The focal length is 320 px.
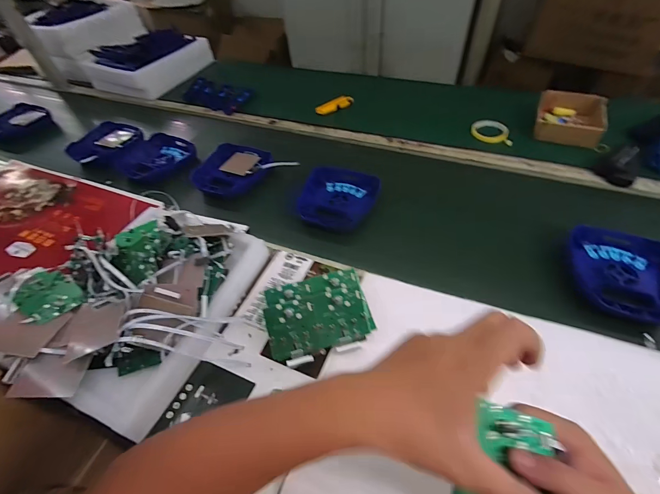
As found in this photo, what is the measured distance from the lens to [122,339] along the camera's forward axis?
436 millimetres

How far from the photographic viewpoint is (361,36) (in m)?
1.799

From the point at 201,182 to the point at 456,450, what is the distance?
73.4cm

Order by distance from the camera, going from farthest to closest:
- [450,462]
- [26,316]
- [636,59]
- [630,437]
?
[636,59], [26,316], [630,437], [450,462]

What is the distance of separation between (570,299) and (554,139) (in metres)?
0.395

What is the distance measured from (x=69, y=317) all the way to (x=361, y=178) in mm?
614

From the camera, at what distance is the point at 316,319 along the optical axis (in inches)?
19.07

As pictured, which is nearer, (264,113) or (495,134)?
(495,134)

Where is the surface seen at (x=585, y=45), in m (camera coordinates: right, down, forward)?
(1.312, -1.033, 1.653)

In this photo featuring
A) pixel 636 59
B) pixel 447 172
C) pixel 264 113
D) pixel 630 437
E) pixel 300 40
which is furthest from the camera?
pixel 300 40

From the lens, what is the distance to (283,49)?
223.9cm

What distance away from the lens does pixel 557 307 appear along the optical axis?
0.642 m

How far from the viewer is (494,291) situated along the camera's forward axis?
0.743 meters

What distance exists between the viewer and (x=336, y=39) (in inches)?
73.09

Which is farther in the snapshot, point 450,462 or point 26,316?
point 26,316

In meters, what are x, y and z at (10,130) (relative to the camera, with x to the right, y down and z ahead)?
(-0.991, -0.360, 0.998)

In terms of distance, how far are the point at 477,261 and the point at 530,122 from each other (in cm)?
39.3

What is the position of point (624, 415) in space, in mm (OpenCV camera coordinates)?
(384, 221, 420)

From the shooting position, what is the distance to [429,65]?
1.820 metres

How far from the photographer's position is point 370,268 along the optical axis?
34.52 inches

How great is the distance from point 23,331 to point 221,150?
1.833ft

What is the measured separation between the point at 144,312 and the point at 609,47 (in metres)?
2.198

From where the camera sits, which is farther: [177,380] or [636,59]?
[636,59]
